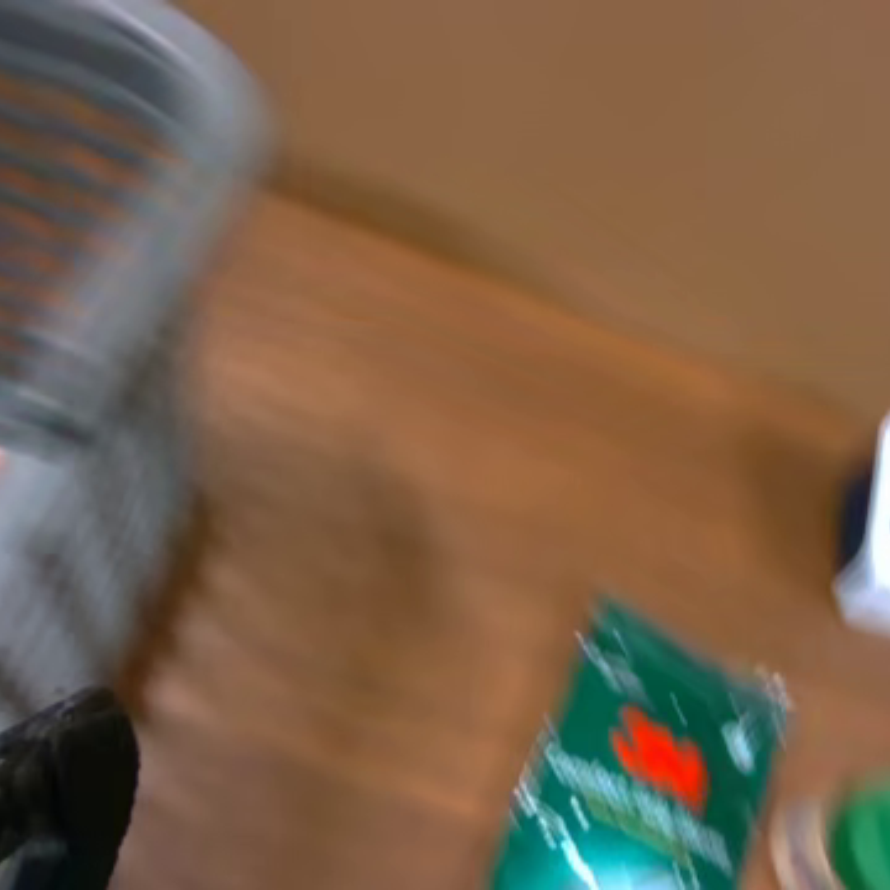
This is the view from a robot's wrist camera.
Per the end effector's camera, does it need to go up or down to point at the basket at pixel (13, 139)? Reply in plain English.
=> For pointing at the basket, the required shift in the wrist image is up.
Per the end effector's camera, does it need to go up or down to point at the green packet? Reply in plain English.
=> For pointing at the green packet, the required shift in the wrist image is down.
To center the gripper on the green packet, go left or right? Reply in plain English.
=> Aligning the TCP with the green packet requires a shift to the right.
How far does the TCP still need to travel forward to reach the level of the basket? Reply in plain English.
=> The fingertips would come level with the basket after a forward move of 10.0 inches.
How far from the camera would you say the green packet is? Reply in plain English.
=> The camera sees the green packet at a depth of 17.7 inches.
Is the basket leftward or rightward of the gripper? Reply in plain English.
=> For alignment with the basket, the direction of travel is left.
